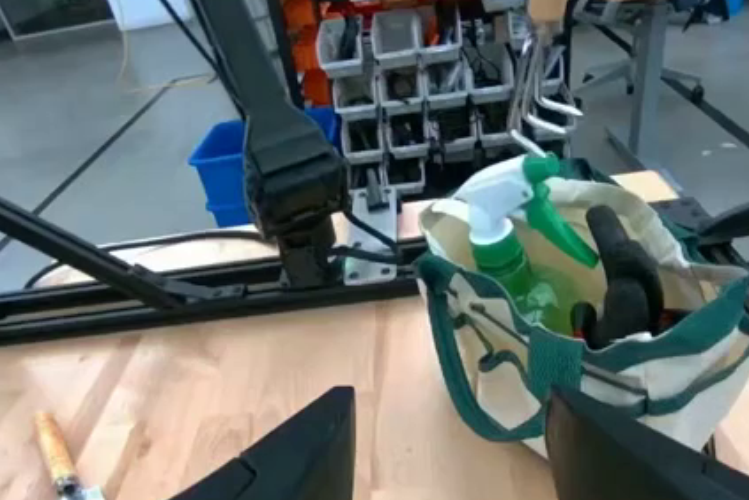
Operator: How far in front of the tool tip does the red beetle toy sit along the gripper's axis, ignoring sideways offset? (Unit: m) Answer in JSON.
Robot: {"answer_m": null}
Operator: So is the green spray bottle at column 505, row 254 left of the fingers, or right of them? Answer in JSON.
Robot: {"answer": "right"}
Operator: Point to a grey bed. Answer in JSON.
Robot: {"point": null}
